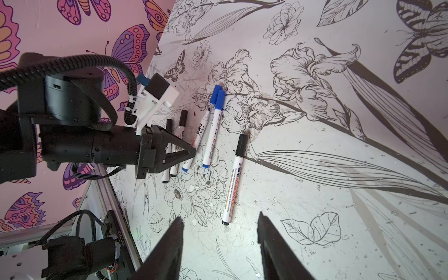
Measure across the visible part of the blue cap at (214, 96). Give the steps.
Real size ~ 3.6 cm
Edge pixels: (211, 103), (219, 85)
Apparent size = sqrt((219 - 211)**2 + (103 - 85)**2) = 20 px
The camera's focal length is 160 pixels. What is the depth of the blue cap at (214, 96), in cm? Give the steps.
Depth = focal length * real size / apparent size = 160 * 3.6 / 20 = 28.8 cm
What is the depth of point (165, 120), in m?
0.395
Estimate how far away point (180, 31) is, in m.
0.416
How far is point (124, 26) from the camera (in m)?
0.460
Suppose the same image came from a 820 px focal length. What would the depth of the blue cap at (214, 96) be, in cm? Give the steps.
Depth = focal length * real size / apparent size = 820 * 3.6 / 20 = 147.6 cm
